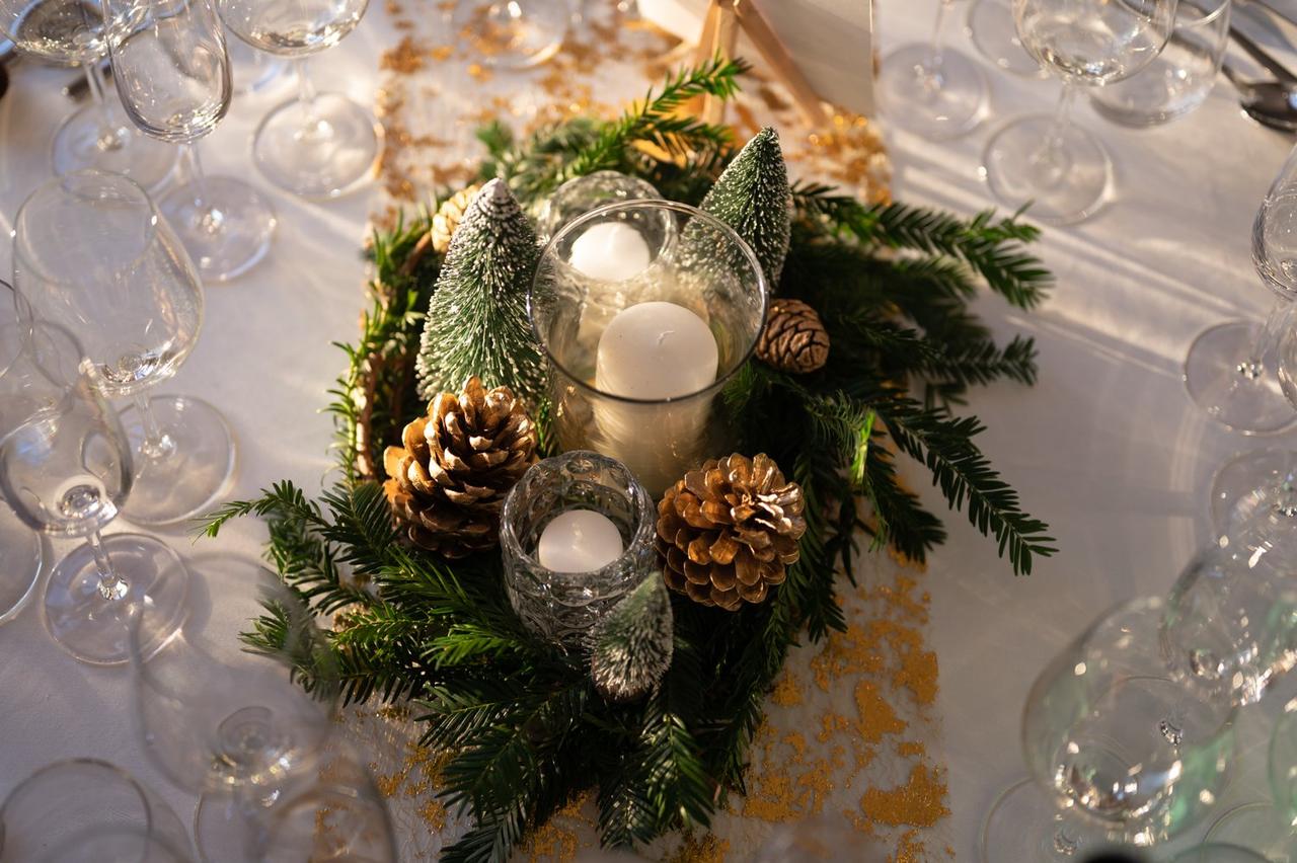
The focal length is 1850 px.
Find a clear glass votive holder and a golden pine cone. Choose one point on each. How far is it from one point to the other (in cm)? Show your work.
Clear glass votive holder: at (665, 279), depth ≈ 86.0 cm
Golden pine cone: at (459, 468), depth ≈ 83.3 cm
Offset across the image ≈ 12.7 cm
Depth offset = 86.0 - 83.3 = 2.7 cm
Distance = sqrt(offset across the image^2 + depth offset^2) = sqrt(12.7^2 + 2.7^2) = 13.0 cm
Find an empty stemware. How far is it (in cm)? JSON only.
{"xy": [128, 327], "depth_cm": 85.0}
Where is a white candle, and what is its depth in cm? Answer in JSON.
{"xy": [654, 375], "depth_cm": 83.0}
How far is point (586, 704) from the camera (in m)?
0.814
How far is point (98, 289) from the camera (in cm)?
84.0
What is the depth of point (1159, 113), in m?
1.080
